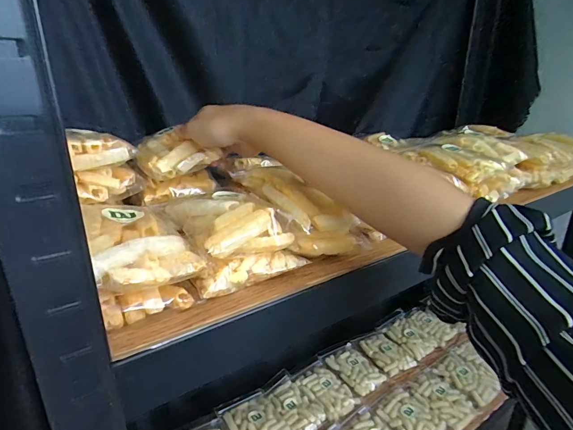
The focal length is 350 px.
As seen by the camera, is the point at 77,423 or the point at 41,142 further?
the point at 77,423

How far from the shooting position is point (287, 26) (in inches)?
21.76

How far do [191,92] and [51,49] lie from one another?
172mm

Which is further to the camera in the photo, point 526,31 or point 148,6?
point 526,31

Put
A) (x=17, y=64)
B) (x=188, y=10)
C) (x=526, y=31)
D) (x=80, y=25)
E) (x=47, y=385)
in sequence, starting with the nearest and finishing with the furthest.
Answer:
(x=17, y=64) → (x=47, y=385) → (x=80, y=25) → (x=188, y=10) → (x=526, y=31)

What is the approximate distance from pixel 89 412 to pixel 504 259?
0.26 m

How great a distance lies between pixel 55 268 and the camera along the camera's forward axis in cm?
17.6

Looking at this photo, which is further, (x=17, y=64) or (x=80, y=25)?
(x=80, y=25)

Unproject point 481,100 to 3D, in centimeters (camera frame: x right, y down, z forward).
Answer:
(50.6, -29.7, 90.4)

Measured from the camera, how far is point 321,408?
0.69 m

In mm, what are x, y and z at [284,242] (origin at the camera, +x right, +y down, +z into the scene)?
(-1, 21, 280)

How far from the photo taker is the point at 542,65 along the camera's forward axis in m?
0.93

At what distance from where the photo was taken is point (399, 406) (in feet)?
2.26

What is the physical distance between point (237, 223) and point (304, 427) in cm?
55.1

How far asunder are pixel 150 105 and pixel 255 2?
215mm

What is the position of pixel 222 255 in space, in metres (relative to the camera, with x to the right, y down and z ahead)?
(-0.045, 0.028, 0.249)

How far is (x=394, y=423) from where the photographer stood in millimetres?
665

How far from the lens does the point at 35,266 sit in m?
0.17

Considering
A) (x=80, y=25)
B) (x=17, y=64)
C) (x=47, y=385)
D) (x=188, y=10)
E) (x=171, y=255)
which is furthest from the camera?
(x=188, y=10)

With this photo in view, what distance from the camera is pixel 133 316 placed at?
234 millimetres

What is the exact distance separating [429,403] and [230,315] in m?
0.64

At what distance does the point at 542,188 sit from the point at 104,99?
65.3cm

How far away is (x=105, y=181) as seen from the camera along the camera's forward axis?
334mm
